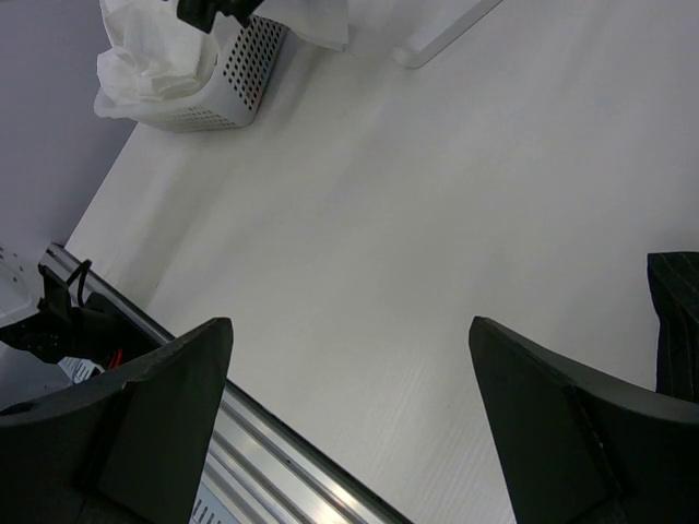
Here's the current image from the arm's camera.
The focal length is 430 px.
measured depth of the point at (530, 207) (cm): 38.2
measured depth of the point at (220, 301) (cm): 52.1
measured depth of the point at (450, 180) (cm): 42.8
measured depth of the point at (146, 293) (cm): 59.3
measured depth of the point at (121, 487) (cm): 8.0
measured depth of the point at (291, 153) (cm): 54.8
